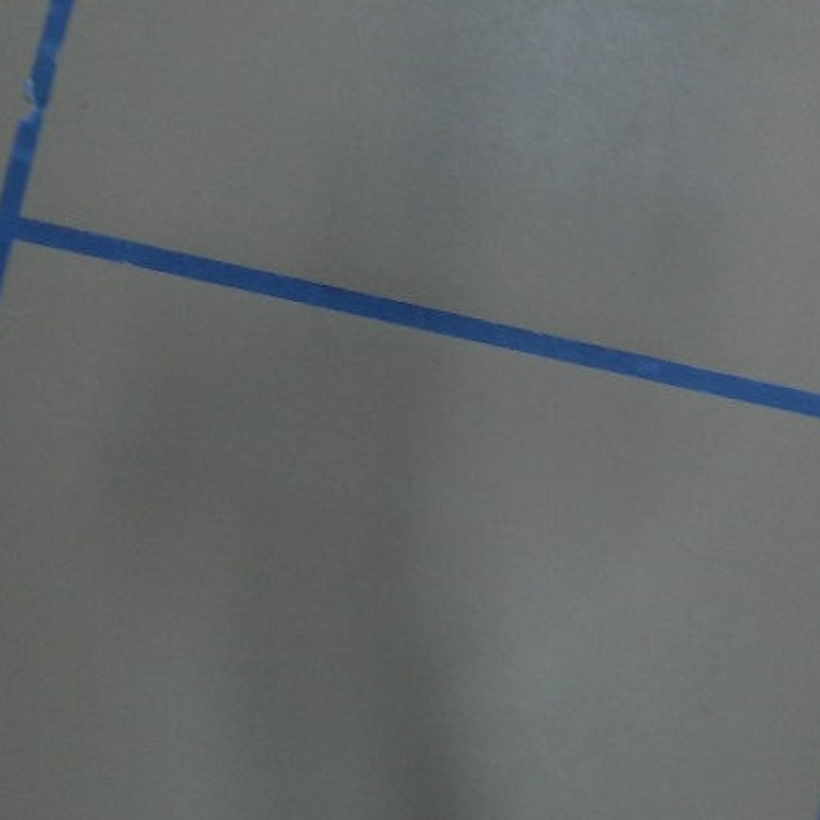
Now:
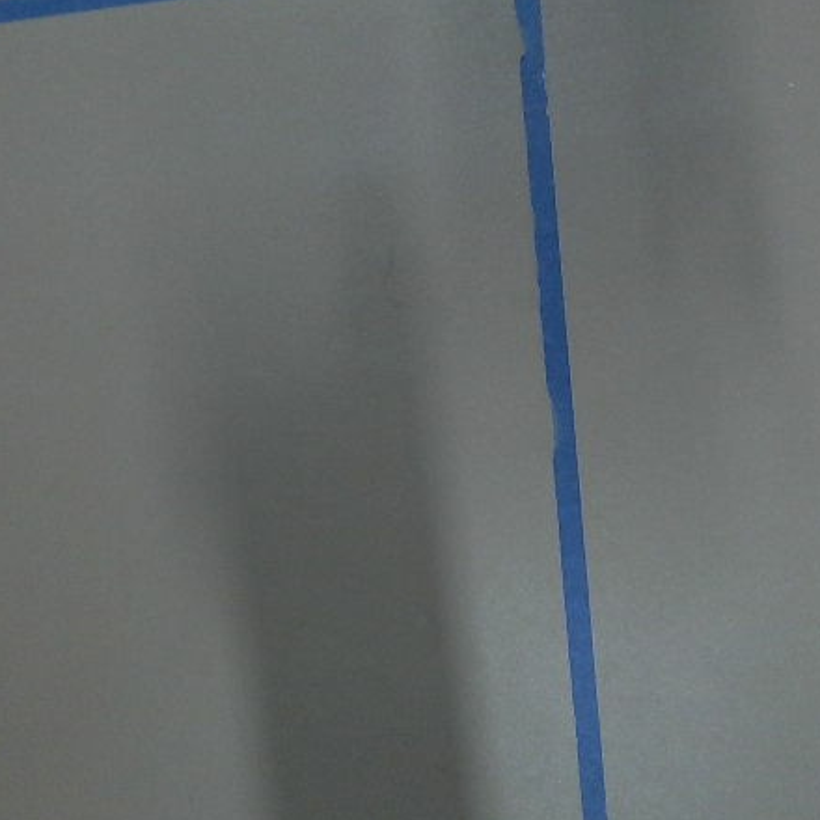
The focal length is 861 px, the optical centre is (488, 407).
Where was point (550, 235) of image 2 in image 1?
out of view
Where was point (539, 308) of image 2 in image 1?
out of view
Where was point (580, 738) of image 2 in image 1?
out of view
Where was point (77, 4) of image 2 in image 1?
[501, 340]
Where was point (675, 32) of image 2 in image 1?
out of view
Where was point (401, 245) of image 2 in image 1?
[731, 658]
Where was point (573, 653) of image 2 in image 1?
out of view
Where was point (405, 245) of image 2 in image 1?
[735, 659]
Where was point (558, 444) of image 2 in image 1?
out of view
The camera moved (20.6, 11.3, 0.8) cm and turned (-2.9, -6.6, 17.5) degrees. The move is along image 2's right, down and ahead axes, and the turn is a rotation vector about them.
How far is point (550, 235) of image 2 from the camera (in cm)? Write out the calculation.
In image 1: out of view, so can't triangulate
Depth: about 34.5 cm
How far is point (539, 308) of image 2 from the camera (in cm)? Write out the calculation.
In image 1: out of view, so can't triangulate
Depth: about 34.7 cm
